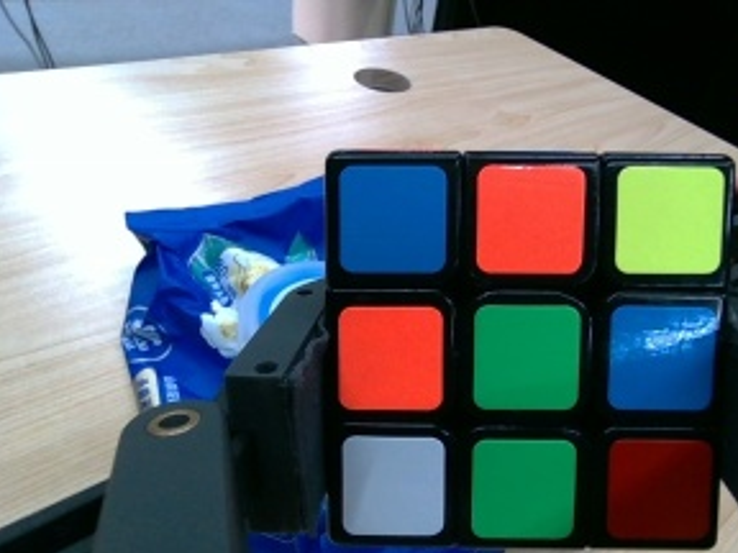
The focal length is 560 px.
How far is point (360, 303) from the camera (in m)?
0.087
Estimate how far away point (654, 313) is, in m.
0.086
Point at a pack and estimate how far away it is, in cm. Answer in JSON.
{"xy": [185, 308], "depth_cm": 22.0}
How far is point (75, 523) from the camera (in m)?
0.066
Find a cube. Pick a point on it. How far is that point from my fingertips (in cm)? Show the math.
Where the fingertips would meet: at (503, 338), depth ≈ 11.2 cm
Cube: at (526, 346), depth ≈ 8.6 cm
Ahead = object depth - fingertip depth = 8.6 - 11.2 = -2.6 cm
Right of the fingertips ≈ 0.1 cm
Down from the fingertips ≈ 0.0 cm
Total distance = √(ahead² + right² + down²) = √((-2.6)² + 0.1² + 0.0²) = 2.6 cm
